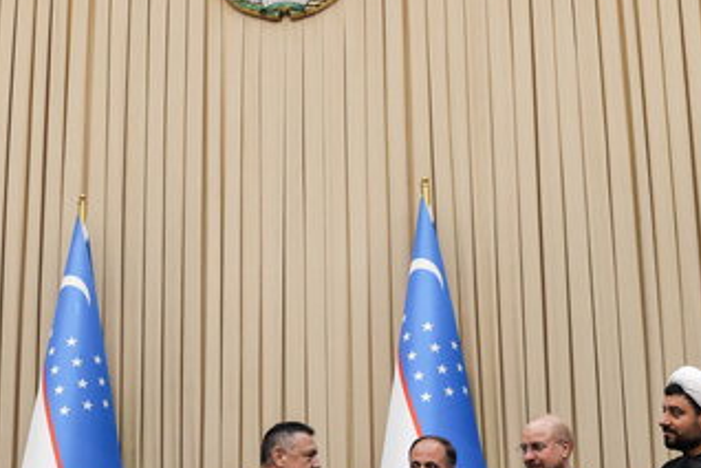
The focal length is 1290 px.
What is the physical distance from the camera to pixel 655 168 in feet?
16.0

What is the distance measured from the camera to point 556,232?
15.9 ft

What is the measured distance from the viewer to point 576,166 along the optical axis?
493 cm

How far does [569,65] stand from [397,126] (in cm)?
70

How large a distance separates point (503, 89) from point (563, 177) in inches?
17.0

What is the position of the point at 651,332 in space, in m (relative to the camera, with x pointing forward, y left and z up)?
(4.68, -1.08, -0.35)

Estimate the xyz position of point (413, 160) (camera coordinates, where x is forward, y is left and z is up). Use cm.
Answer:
(506, -24, 29)

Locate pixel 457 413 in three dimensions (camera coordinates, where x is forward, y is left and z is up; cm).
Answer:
(440, -36, -61)

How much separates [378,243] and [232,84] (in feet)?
2.98

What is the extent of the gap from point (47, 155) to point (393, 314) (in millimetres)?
1545

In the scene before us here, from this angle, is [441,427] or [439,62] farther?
[439,62]

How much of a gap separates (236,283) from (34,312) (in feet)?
2.62

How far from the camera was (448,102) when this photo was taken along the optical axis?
5117mm

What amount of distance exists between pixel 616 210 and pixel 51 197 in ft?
7.17

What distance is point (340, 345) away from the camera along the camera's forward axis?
4.83m

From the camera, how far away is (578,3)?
516 cm

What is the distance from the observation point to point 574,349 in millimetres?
4707

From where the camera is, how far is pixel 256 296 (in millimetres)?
4936

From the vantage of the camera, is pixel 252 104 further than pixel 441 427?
Yes

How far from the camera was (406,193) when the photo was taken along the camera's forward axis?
16.4 feet
